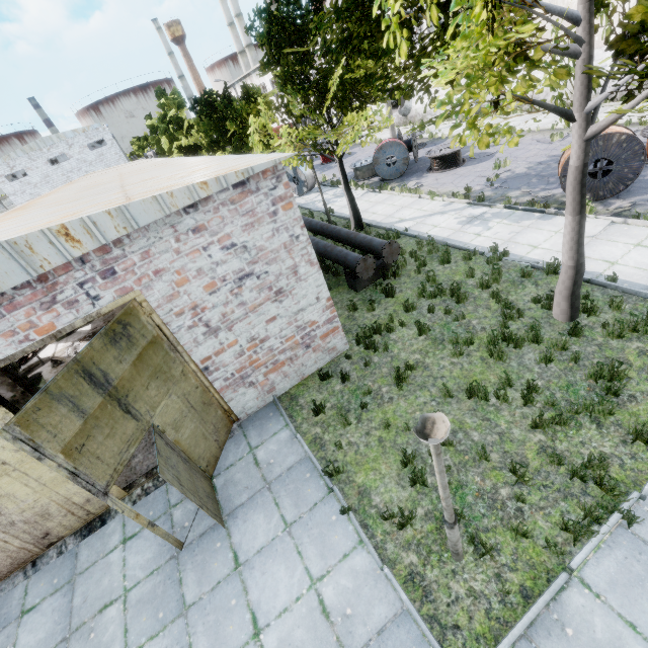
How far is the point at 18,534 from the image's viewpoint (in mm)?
6477

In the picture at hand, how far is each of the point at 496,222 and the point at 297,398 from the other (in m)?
9.61

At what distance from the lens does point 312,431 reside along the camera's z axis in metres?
7.26

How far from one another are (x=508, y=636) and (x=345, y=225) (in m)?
15.0

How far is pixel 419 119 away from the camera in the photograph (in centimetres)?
2884

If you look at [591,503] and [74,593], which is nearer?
[591,503]

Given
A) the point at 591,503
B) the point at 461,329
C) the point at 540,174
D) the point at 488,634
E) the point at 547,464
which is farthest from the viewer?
the point at 540,174

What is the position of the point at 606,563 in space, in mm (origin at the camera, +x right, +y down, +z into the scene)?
(3695, 3127, 4230)

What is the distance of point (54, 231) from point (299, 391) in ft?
19.0

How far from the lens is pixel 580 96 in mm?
5039

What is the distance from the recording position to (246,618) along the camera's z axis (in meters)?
4.99

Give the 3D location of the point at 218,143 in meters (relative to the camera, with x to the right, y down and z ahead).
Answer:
(-6.76, -11.55, 20.70)

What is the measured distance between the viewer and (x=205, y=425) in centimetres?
705

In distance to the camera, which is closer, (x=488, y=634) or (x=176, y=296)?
(x=488, y=634)

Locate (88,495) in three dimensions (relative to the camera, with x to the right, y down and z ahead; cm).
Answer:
(-501, 365, 690)

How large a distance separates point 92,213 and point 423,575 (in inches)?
288

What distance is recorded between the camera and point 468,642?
407cm

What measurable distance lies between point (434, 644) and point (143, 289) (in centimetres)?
681

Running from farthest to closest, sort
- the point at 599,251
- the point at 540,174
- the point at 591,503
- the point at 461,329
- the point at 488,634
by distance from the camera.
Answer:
the point at 540,174 > the point at 599,251 > the point at 461,329 > the point at 591,503 > the point at 488,634

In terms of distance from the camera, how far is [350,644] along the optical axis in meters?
4.40

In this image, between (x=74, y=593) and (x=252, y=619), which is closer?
(x=252, y=619)

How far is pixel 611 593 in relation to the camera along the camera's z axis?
4016mm

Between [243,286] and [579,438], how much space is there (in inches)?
264
